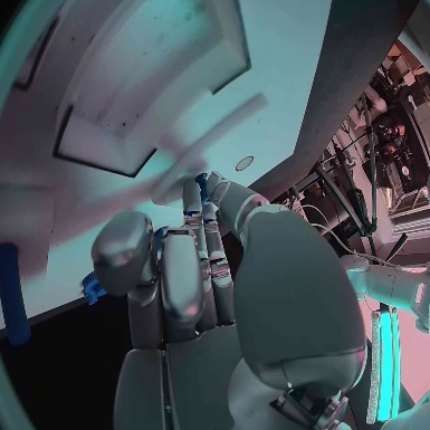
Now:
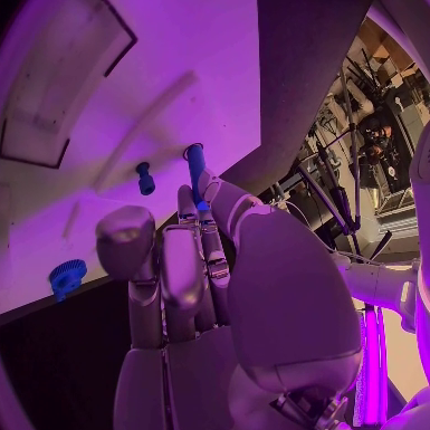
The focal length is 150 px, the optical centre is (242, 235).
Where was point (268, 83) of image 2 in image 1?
[312, 102]
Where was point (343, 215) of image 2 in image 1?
[360, 216]
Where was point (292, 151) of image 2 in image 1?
[315, 156]
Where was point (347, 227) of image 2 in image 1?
[364, 229]
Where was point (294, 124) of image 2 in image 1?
[322, 134]
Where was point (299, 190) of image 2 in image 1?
[314, 190]
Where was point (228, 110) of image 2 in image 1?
[278, 126]
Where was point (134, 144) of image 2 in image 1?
[199, 156]
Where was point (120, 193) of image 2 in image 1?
[171, 201]
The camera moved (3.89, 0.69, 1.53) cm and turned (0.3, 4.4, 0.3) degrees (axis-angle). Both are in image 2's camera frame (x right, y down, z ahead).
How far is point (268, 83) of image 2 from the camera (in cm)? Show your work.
Same point in image 1: (312, 102)
Lens distortion: too large to triangulate
Depth: about 12.0 cm
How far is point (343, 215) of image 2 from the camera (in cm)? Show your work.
Same point in image 1: (360, 216)
Lens distortion: too large to triangulate
Depth: about 59.1 cm
